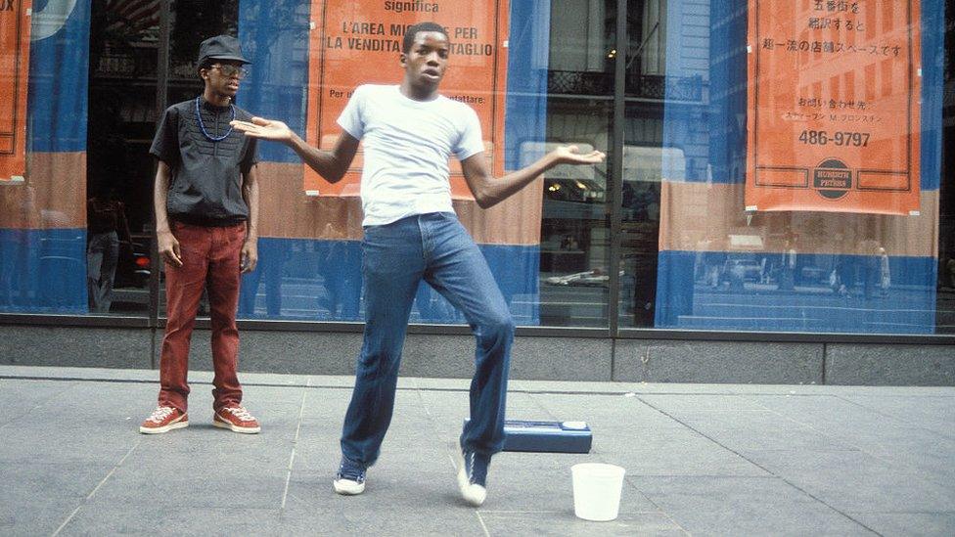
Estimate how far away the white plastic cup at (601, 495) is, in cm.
410.5
